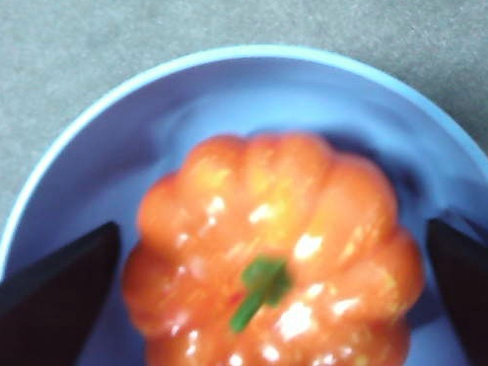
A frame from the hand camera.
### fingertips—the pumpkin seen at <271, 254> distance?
About 0.016 metres.

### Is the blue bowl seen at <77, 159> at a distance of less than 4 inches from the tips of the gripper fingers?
Yes.

